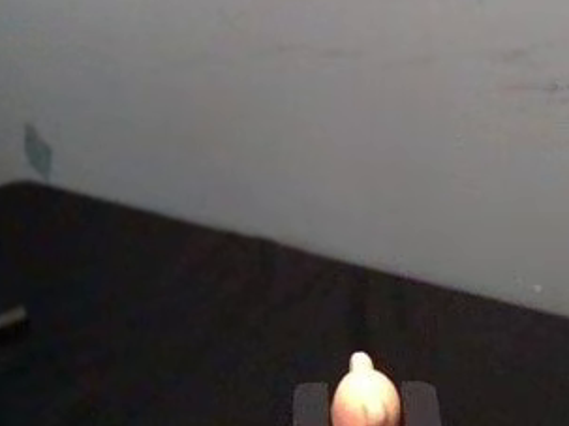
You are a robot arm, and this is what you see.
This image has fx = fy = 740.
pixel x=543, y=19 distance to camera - 39.5 centimetres
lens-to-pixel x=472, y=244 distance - 51.1 centimetres
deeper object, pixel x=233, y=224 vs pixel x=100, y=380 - pixel x=233, y=224
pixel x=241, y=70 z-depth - 57.8 centimetres
